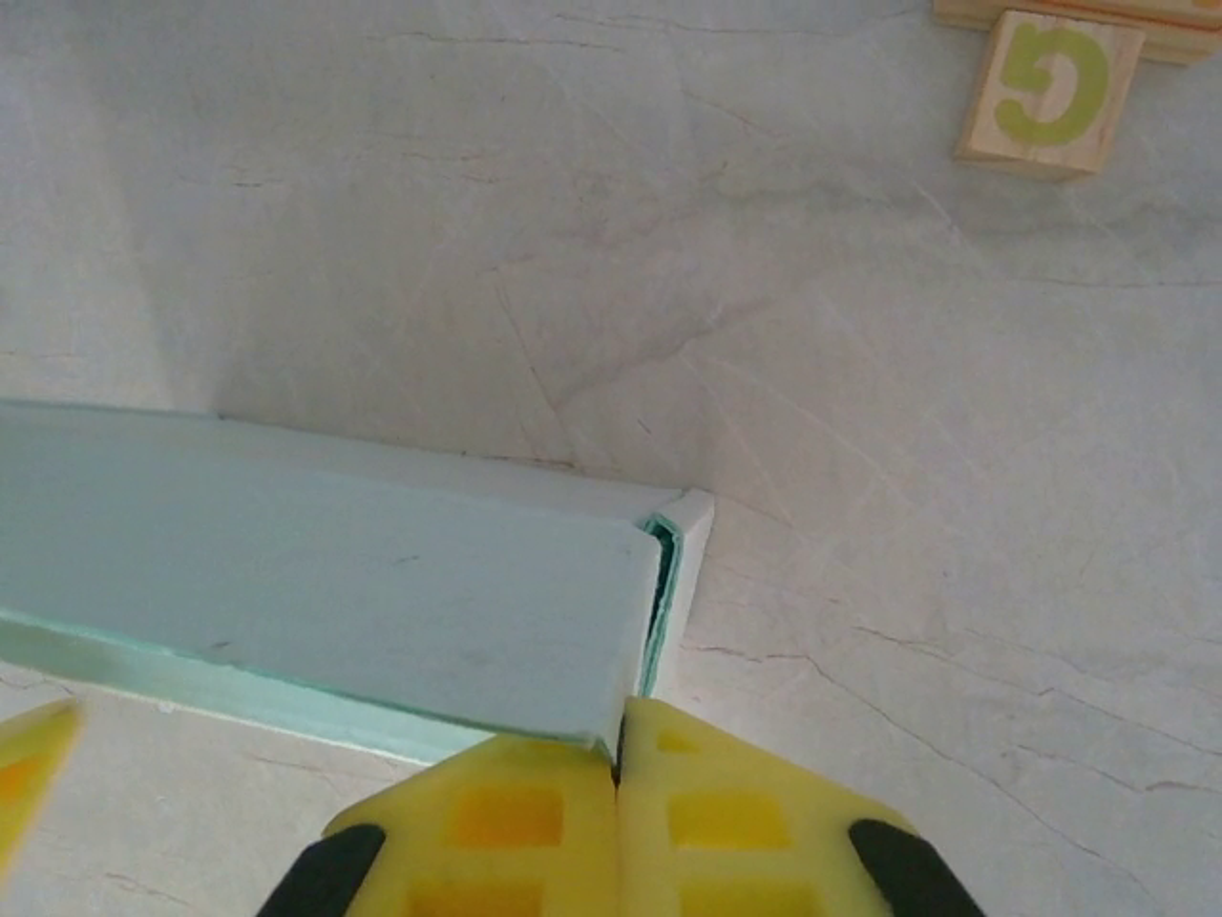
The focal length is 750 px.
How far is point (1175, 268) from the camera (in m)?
0.18
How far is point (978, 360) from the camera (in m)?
0.19
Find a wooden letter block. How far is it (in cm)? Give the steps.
Location: (1054, 75)
Endpoints: (982, 74), (1119, 115)
Span in the image = sqrt((1119 - 982)**2 + (115 - 74)**2) = 143 px
Real span ~ 3.0 cm
Distance = focal length * real span / span in the image = 750 * 3.0 / 143 = 15.7 cm
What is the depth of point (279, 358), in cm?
22.4
